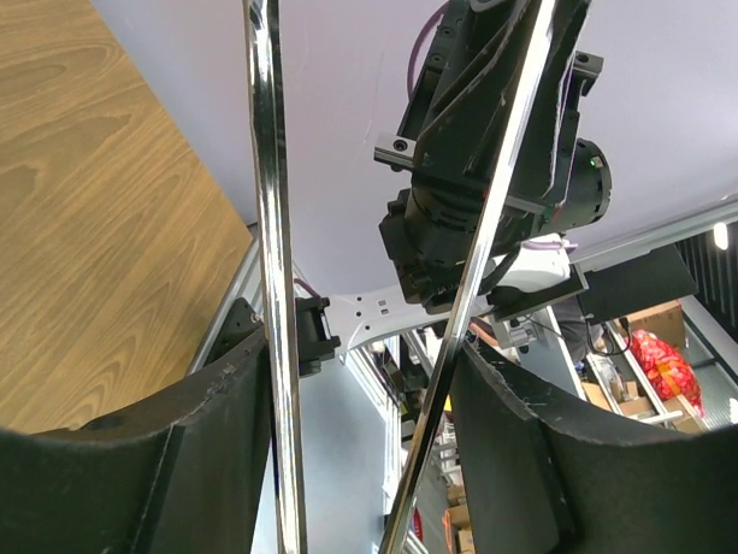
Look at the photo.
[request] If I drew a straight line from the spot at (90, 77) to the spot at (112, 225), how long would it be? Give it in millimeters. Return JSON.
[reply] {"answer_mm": 195}
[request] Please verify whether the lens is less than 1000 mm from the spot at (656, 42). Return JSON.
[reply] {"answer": true}
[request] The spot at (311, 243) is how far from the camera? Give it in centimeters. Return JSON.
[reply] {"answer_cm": 87.2}
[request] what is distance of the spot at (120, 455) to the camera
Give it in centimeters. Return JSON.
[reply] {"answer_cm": 5.4}
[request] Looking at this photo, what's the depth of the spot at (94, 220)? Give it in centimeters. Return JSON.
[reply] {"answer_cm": 47.8}
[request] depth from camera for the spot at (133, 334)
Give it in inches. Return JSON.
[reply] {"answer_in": 18.6}
